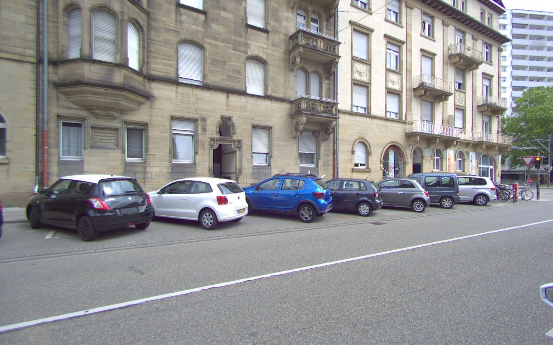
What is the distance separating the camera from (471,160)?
27464 mm

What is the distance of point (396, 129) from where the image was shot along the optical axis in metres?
21.7

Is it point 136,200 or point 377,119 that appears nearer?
point 136,200

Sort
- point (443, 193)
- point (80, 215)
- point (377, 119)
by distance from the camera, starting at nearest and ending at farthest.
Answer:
point (80, 215)
point (443, 193)
point (377, 119)

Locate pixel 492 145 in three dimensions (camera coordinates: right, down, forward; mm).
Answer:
(21342, -2804, 28252)

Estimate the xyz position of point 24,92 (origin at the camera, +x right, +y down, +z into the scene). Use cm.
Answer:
(-950, -297, 1062)

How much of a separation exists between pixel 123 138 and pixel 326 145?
11403 mm

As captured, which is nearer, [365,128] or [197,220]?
[197,220]

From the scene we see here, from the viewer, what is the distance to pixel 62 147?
37.8ft

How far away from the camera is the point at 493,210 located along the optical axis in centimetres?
1347

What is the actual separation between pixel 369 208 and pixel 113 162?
10.9m

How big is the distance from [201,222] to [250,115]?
8299mm

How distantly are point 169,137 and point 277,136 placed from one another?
5.92 metres

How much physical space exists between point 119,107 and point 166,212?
5.94 m

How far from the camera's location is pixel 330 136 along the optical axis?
60.2ft

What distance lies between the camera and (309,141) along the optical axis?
698 inches

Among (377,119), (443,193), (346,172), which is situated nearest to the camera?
(443,193)

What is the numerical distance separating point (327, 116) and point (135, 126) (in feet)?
33.8

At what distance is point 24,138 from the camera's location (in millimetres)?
10599

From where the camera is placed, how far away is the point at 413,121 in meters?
22.9

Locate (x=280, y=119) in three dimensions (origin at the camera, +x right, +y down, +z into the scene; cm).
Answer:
(9, -307, 1637)

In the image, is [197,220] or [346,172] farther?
[346,172]

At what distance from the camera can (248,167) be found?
1537 cm
